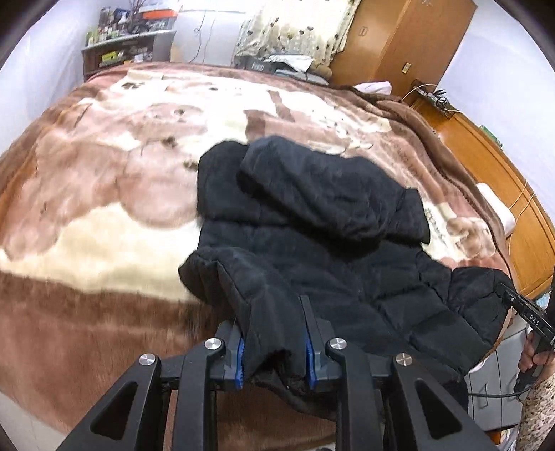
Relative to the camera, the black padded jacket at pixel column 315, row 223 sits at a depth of 0.325 metres.
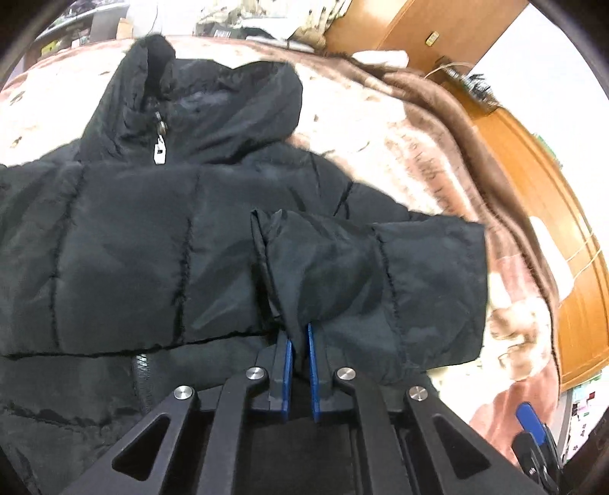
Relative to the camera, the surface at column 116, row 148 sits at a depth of 0.155 metres.
